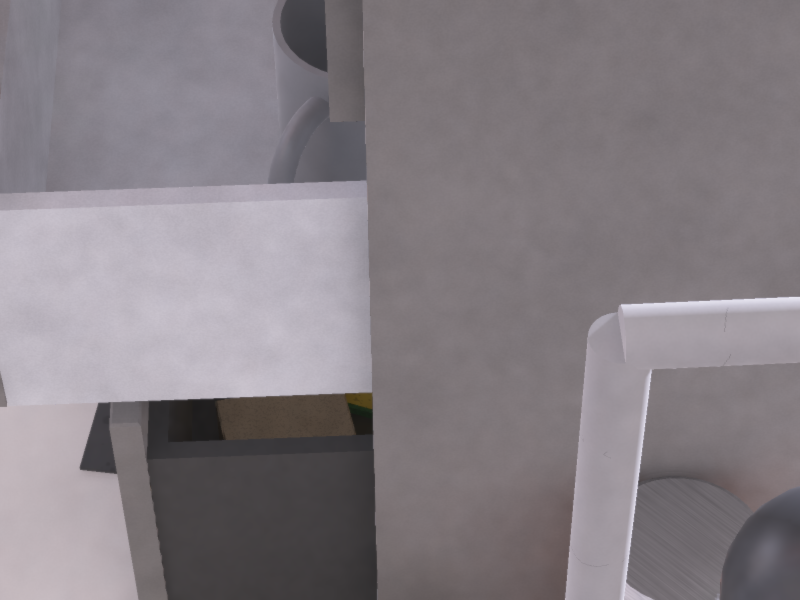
the spot at 376,157 depth (from camera) = 733mm
range to the spot at 162,521 = 908mm
measured depth of the spot at 742,268 = 782mm
depth of the spot at 383,265 = 773mm
range to the spot at 87,350 = 826mm
camera depth of the spot at 400,515 = 883mm
